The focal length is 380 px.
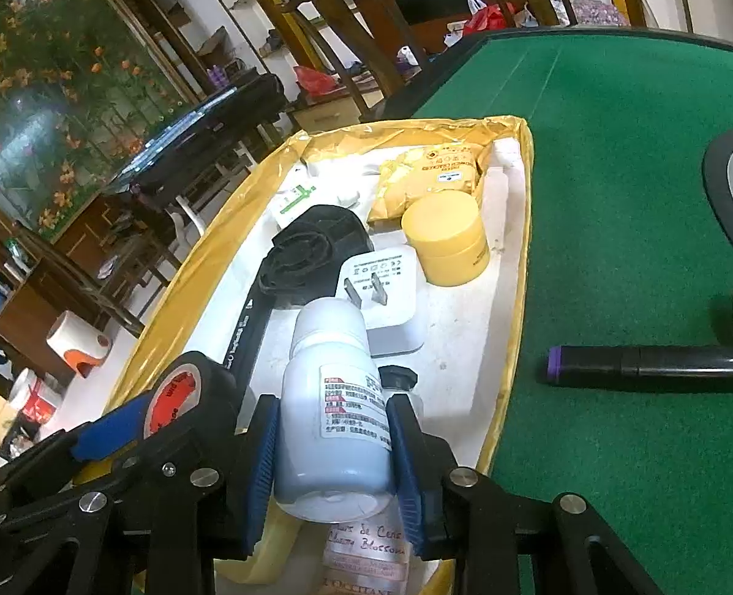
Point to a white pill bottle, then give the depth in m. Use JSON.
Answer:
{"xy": [332, 412], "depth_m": 0.101}

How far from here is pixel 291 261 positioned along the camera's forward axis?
21.0 cm

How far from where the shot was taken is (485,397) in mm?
145

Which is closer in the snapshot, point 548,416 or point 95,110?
point 548,416

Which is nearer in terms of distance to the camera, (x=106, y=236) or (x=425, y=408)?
(x=425, y=408)

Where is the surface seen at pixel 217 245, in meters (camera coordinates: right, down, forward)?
(-0.098, -0.035, 0.236)

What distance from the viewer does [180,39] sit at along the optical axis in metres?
2.359

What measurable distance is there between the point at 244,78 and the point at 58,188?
1728 mm

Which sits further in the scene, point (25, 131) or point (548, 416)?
point (25, 131)

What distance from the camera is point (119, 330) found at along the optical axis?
201.0 cm

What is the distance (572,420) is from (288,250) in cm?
17.2

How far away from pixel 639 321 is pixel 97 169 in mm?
2970

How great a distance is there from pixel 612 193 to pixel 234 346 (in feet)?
0.784

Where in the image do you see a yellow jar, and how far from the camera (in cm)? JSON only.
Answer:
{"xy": [447, 247], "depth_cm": 17.6}

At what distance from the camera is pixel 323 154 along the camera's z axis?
279mm

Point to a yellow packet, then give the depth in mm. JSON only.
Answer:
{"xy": [432, 177], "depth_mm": 213}

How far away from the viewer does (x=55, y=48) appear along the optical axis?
5.198ft

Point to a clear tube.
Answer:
(362,578)

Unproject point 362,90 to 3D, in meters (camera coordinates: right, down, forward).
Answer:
(0.004, -1.211, 1.979)

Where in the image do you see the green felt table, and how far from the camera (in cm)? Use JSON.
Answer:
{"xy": [632, 204], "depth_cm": 17.5}

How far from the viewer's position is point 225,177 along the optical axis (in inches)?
79.22

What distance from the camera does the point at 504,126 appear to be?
0.693 feet
